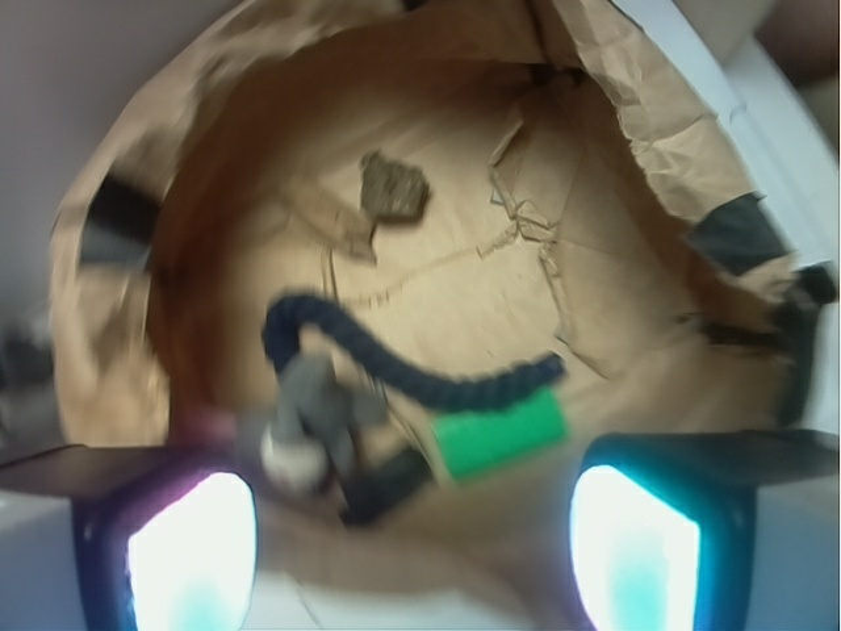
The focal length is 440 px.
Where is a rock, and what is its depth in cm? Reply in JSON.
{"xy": [396, 188], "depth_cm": 22.1}
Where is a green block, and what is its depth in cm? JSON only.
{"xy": [500, 435], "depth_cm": 20.6}
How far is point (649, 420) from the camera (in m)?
0.196
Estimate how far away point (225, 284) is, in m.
0.248
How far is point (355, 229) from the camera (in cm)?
23.4
